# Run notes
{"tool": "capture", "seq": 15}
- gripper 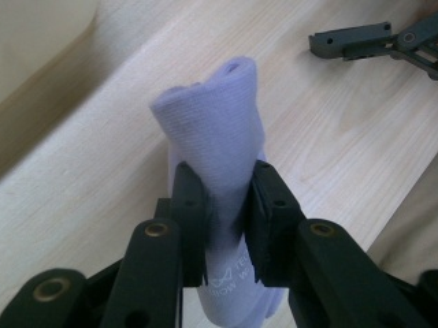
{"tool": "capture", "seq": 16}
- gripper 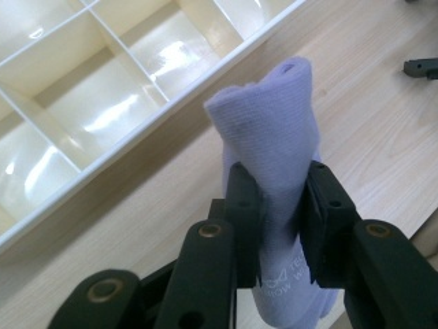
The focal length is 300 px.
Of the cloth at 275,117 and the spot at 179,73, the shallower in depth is the cloth at 275,117.
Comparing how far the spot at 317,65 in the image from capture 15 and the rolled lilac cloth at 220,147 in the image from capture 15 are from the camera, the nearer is the rolled lilac cloth at 220,147 in the image from capture 15.
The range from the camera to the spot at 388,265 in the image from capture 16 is 6 centimeters.
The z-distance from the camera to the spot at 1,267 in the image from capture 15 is 13 centimeters.
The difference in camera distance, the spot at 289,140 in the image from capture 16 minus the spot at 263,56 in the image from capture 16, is -14 centimeters.
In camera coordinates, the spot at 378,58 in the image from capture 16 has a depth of 24 centimeters.
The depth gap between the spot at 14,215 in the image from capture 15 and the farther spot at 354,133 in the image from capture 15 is 7 centimeters.
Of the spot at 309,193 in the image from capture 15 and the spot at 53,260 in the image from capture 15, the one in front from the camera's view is the spot at 53,260 in the image from capture 15.
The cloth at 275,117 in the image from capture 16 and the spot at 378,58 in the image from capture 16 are 22 centimeters apart.
